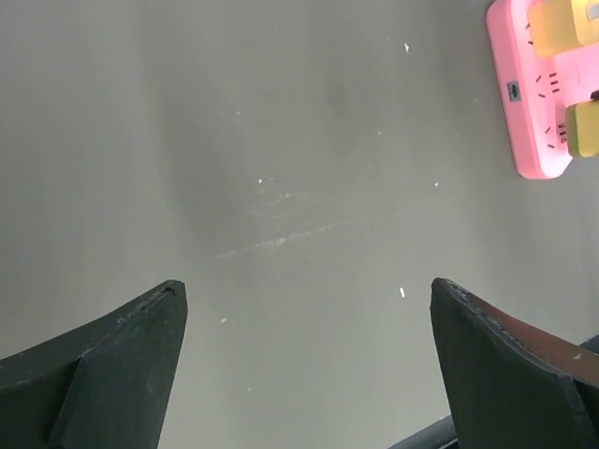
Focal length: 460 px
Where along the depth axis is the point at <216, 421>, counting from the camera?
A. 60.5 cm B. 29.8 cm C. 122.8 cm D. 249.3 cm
B. 29.8 cm
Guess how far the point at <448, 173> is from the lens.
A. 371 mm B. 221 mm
A. 371 mm
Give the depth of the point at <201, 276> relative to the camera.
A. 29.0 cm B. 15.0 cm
A. 29.0 cm
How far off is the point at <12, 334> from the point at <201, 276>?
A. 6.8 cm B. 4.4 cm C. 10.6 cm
C. 10.6 cm
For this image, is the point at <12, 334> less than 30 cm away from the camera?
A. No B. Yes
B. Yes
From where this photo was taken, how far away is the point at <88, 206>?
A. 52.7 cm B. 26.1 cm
B. 26.1 cm
